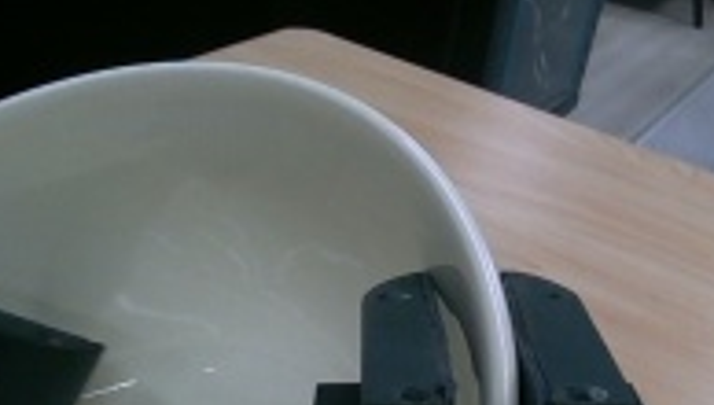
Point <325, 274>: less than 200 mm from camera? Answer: yes
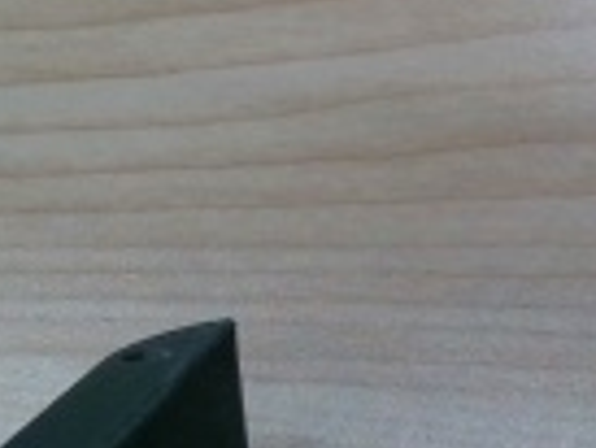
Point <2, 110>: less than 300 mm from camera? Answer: yes
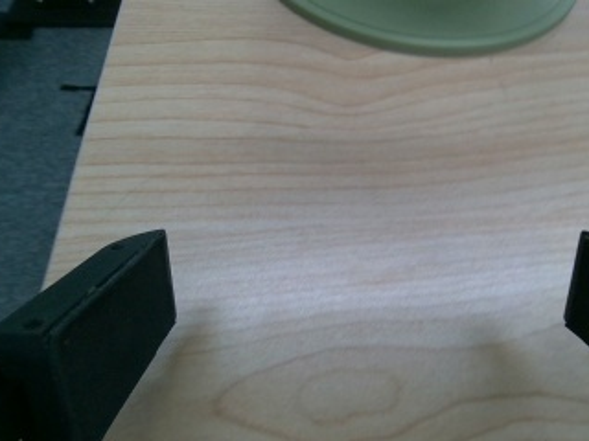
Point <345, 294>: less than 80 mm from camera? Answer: no
